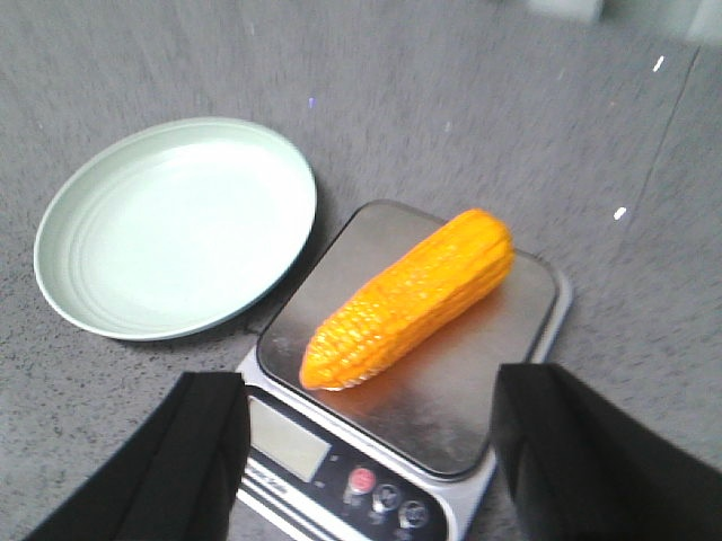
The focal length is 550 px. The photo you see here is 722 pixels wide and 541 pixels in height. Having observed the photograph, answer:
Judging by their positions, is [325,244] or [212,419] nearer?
[212,419]

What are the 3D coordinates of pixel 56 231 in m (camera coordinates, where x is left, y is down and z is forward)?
(0.223, -0.019, 0.415)

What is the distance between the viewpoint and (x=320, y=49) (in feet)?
1.728

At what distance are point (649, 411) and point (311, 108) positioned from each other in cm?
33.7

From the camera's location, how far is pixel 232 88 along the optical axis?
1.649ft

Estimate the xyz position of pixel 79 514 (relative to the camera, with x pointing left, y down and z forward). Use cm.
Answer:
(3.6, 3.3, 7.2)

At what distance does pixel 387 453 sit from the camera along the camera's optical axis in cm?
28.0

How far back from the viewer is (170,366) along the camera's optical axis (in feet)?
1.147

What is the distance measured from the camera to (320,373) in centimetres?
27.3

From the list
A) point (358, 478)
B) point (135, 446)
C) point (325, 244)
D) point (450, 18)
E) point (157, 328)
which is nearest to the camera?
point (135, 446)

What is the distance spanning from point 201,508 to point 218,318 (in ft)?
0.875

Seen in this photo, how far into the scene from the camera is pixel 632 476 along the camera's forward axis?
0.244 feet

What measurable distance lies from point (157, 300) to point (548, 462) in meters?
0.334

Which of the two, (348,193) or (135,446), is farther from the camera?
(348,193)

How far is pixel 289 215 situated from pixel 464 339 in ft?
0.527

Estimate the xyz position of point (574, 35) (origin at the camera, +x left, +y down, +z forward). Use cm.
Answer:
(-19.5, -19.9, 50.3)

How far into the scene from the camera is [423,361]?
298 millimetres

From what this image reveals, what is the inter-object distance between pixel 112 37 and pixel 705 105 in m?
0.549

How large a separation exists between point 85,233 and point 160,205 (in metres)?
0.058

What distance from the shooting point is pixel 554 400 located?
0.096m

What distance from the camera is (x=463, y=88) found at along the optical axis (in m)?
0.474

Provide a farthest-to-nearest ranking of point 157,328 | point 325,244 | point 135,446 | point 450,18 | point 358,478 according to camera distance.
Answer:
point 450,18, point 325,244, point 157,328, point 358,478, point 135,446

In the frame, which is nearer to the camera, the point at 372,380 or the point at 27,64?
the point at 372,380
